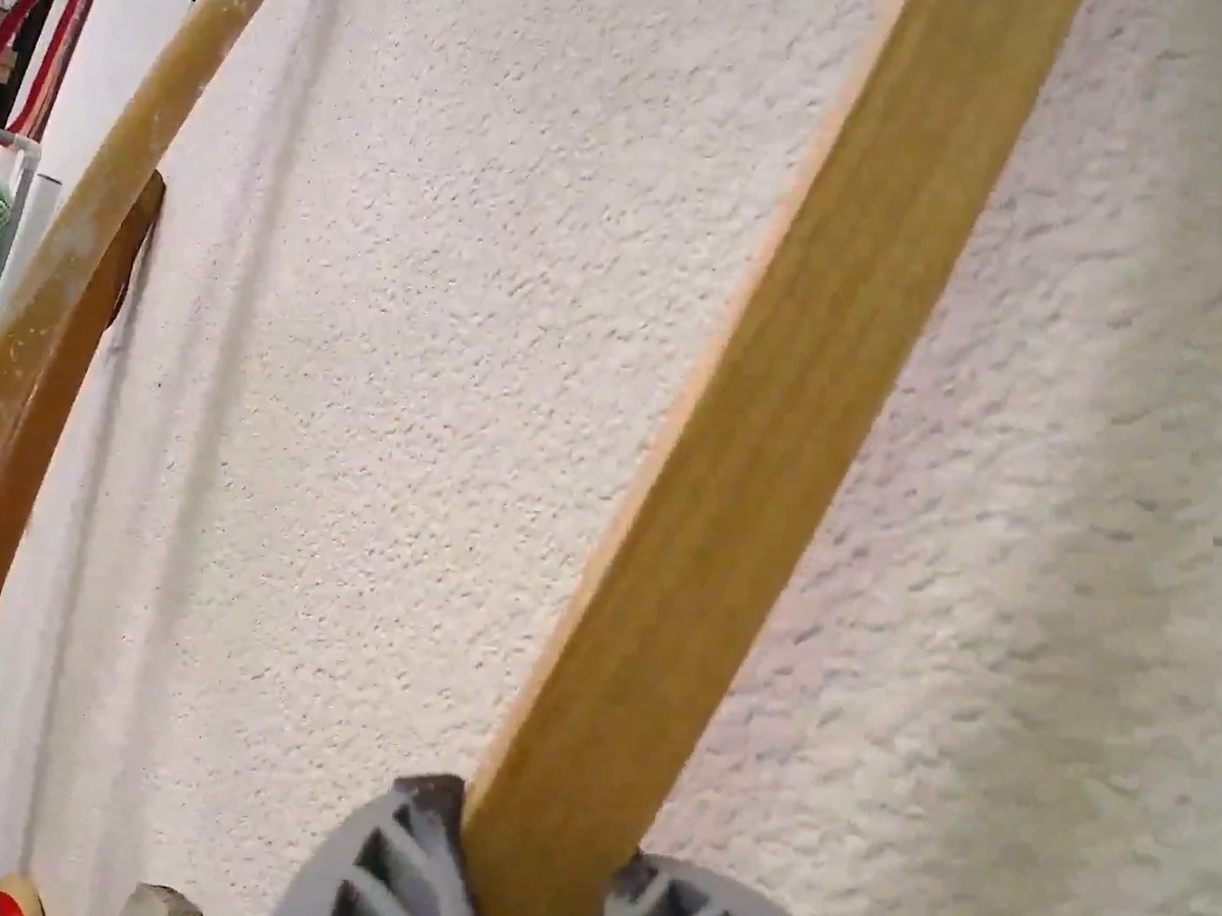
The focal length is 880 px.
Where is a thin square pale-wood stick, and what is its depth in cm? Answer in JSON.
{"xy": [853, 319], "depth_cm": 10.1}
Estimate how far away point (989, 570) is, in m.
0.120
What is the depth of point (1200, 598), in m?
0.099
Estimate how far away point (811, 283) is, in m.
0.100
